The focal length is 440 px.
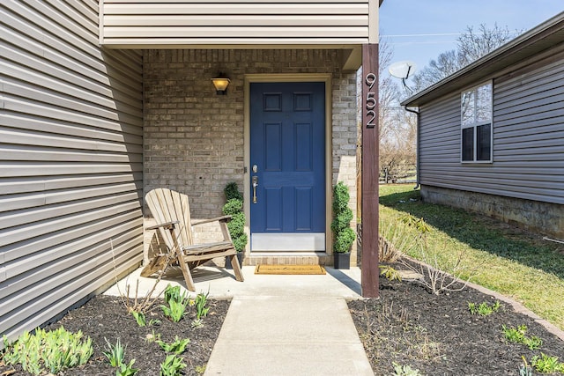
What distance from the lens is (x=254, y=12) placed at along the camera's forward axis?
11.7 feet

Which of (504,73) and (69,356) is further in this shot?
(504,73)

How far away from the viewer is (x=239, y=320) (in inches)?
121

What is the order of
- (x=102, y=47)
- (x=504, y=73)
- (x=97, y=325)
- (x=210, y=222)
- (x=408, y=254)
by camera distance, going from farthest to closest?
(x=504, y=73), (x=408, y=254), (x=210, y=222), (x=102, y=47), (x=97, y=325)

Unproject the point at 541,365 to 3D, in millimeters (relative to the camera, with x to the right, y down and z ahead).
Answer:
(1366, 937, 2311)

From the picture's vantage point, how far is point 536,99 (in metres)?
6.74

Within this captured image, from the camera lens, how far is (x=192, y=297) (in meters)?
3.62

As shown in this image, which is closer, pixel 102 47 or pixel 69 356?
pixel 69 356

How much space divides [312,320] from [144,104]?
9.72 feet

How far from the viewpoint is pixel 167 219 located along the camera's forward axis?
13.9ft

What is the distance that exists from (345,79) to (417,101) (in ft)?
26.7

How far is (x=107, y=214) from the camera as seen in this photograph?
151 inches

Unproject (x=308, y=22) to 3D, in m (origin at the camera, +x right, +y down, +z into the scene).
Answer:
(0.22, -1.35, 3.57)

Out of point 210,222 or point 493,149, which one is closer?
point 210,222

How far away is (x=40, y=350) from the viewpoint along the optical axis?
2340 mm

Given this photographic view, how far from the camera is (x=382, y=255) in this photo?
498 cm

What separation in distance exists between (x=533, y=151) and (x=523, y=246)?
1618 mm

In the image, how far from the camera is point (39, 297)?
110 inches

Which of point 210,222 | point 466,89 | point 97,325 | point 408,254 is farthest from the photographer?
point 466,89

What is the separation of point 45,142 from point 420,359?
2.68 m

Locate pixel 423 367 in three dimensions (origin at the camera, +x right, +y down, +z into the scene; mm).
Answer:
(766, 974, 2379)

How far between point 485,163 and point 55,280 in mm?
7858

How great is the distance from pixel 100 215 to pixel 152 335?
4.52 feet
